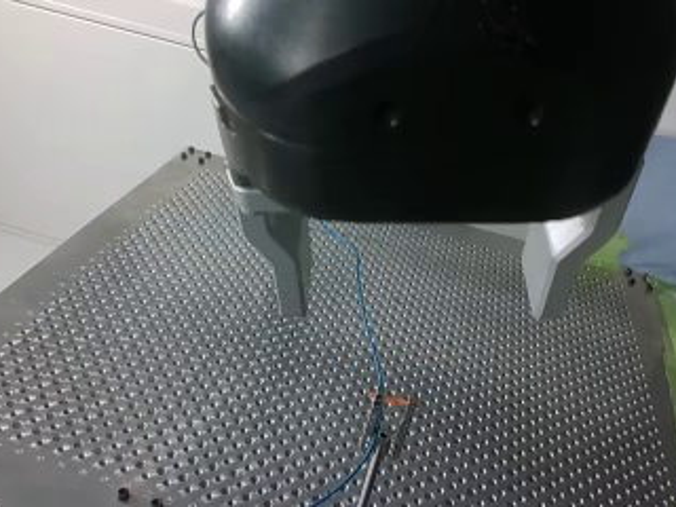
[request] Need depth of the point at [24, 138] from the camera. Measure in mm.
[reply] 1815 millimeters
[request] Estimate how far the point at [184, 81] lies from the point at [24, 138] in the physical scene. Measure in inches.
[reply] 20.9 inches
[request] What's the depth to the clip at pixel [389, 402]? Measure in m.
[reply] 0.698 meters
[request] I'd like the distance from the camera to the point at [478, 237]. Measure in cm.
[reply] 105.6 centimeters
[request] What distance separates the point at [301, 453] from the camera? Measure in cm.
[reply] 62.0 centimeters
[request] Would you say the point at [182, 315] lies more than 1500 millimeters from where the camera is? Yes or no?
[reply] No
